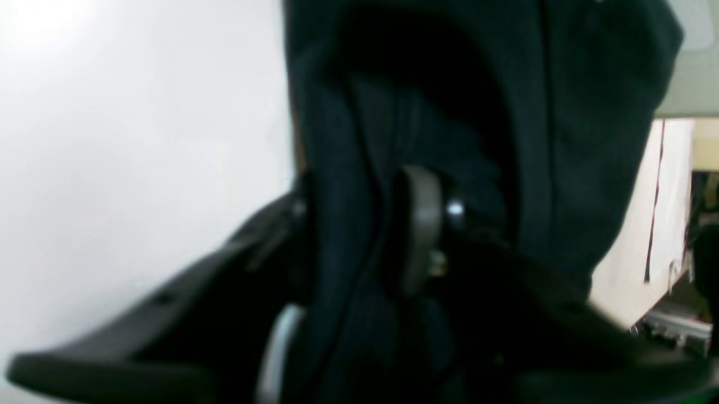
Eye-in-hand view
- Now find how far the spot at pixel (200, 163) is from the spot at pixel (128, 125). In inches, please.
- 0.7 in.
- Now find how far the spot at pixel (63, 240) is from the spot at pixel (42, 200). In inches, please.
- 0.4 in.
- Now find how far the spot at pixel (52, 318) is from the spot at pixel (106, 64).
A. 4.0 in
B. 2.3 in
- B. 2.3 in
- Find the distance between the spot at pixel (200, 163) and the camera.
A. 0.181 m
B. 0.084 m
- B. 0.084 m
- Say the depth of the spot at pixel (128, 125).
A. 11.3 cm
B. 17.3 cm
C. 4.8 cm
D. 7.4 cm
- D. 7.4 cm
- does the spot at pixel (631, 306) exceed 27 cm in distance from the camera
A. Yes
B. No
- A. Yes
